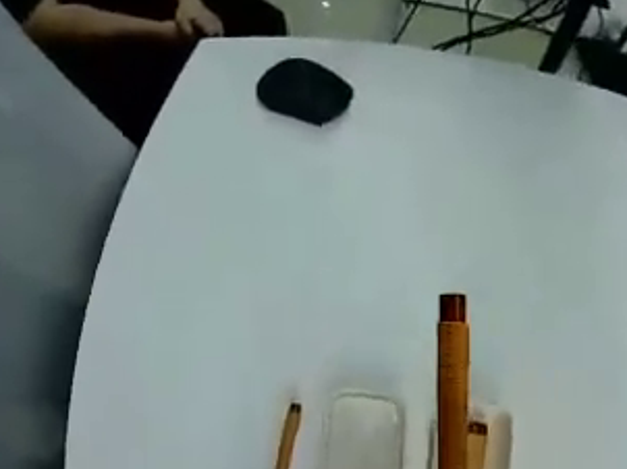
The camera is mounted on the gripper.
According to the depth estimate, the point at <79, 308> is 0.362 m from the camera.
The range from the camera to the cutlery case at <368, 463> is 0.265 m.
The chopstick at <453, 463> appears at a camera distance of 0.106 m.
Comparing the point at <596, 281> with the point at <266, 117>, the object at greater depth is the point at <266, 117>.
